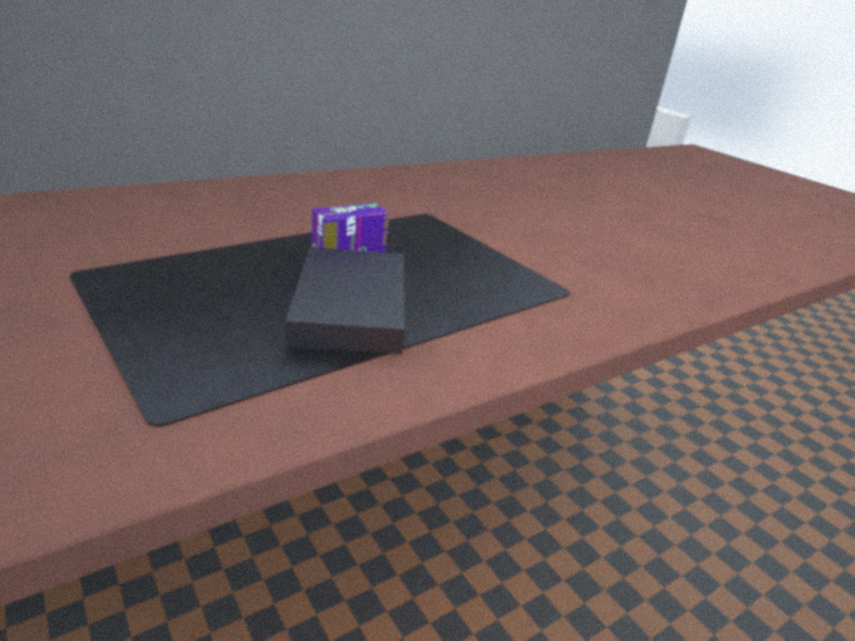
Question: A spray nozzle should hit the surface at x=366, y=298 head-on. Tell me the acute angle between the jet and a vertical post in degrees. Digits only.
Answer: 0

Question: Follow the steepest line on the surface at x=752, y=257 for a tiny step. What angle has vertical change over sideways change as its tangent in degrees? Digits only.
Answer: 0

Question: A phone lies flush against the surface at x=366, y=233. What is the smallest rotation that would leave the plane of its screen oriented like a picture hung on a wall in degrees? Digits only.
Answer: 0

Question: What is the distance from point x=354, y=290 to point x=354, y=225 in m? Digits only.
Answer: 0.11

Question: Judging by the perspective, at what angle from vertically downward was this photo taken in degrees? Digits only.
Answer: 60

